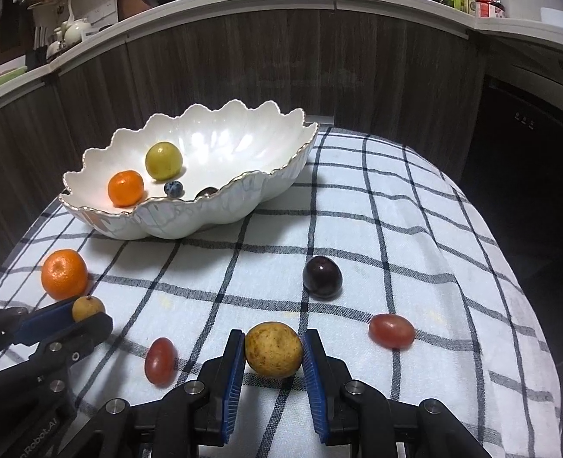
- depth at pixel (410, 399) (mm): 111
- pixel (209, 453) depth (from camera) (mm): 95
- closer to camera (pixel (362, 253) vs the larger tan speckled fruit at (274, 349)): larger tan speckled fruit at (274, 349)
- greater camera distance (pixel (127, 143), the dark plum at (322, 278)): pixel (127, 143)
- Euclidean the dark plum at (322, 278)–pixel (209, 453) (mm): 124
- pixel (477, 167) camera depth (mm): 566
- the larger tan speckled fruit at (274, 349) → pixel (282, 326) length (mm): 12
